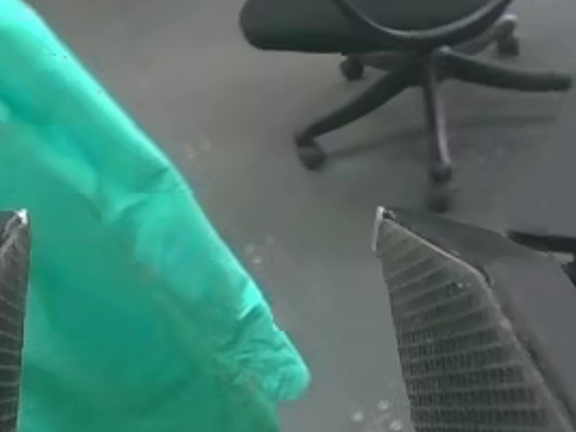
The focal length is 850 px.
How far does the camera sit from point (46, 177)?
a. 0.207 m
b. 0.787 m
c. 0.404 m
c
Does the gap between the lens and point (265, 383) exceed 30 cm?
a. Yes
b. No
a
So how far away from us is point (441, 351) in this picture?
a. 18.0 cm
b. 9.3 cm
b
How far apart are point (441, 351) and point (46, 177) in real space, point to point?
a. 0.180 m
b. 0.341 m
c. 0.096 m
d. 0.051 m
b
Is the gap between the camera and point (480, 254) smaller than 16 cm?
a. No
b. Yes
b
